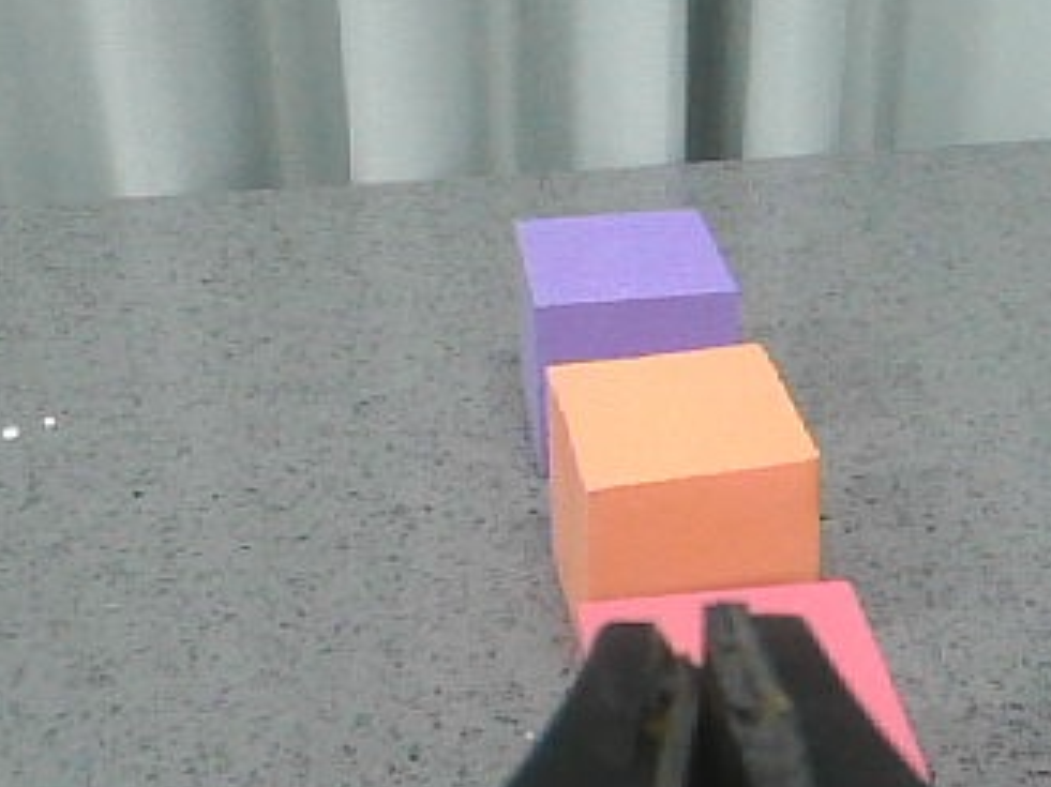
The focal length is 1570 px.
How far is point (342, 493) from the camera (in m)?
0.478
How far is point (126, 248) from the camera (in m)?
0.618
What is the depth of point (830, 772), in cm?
9.2
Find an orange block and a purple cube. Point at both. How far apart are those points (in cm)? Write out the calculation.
Orange block: pixel (679, 451), depth ≈ 38.6 cm
Purple cube: pixel (621, 284), depth ≈ 46.8 cm
Gap across the image ≈ 4.9 cm
Depth gap = 46.8 − 38.6 = 8.2 cm
Distance = √(gap across the image² + depth gap²) = √(4.9² + 8.2²) = 9.6 cm
